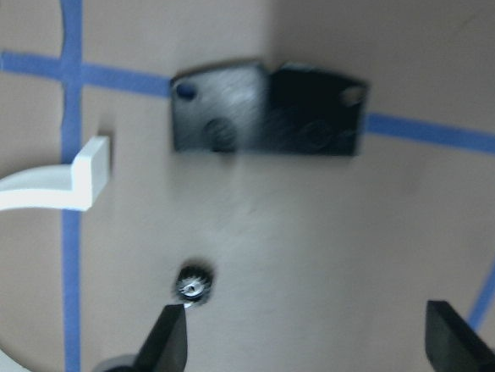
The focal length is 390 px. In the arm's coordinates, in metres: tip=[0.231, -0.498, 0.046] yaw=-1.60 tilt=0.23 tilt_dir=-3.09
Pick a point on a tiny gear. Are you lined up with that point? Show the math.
Tiny gear: at (195, 282)
Where the gripper would land: (293, 238)
Gap right in the picture ≈ -0.055 m
Gap up in the picture ≈ -0.022 m
Picture right, in the arm's axes = (cos(yaw), sin(yaw)) = (cos(-1.60), sin(-1.60)) = (-0.029, -1.000)
Picture up, in the arm's axes = (-sin(yaw), cos(yaw)) = (1.000, -0.029)
Move = gap right × picture right + gap up × picture up = -0.055 × (-0.029, -1.000) + (-0.022) × (1.000, -0.029) = (-0.020, 0.056) m
Target = tip + move = (0.231, -0.498) + (-0.020, 0.056) = (0.211, -0.442) m
Distance to move = √((-0.020)² + 0.056²) = 0.059 m
Lined up (within 0.02 m)? 0.059 ≥ 0.02, so no
